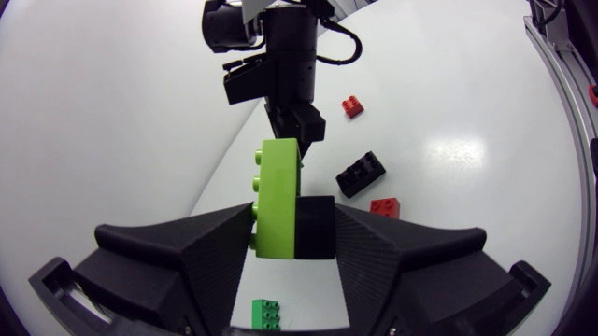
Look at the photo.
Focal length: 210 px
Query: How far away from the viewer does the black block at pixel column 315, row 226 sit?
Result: 0.10 metres
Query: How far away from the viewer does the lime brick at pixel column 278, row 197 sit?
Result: 0.11 metres
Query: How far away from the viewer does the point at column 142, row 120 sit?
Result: 0.57 metres
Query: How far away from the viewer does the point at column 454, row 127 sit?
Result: 0.21 metres
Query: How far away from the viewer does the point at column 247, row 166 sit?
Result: 0.54 metres
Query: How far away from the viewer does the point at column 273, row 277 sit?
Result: 0.28 metres
